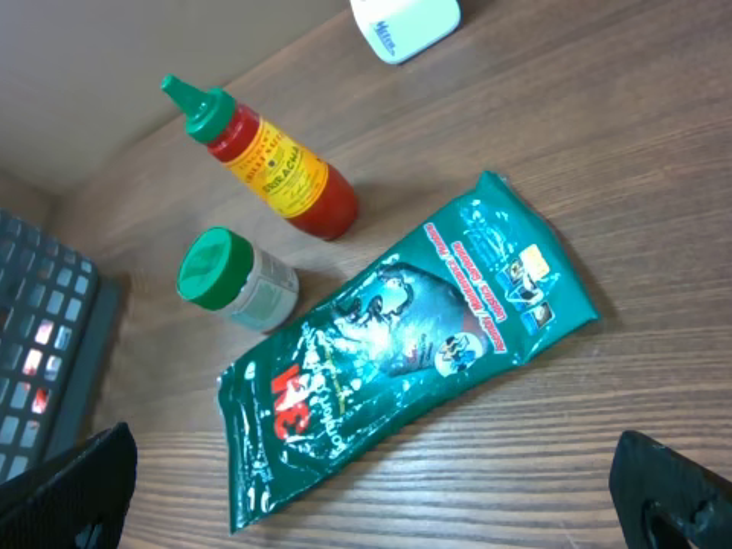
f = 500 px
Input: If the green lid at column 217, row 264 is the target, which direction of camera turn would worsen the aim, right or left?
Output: right
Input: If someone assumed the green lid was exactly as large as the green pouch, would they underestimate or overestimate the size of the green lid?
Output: overestimate
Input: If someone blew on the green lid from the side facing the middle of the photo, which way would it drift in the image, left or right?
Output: left
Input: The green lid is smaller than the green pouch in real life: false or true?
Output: true
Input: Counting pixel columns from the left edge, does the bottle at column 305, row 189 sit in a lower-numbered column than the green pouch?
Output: yes
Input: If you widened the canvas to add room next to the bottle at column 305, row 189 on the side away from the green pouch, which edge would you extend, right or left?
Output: left
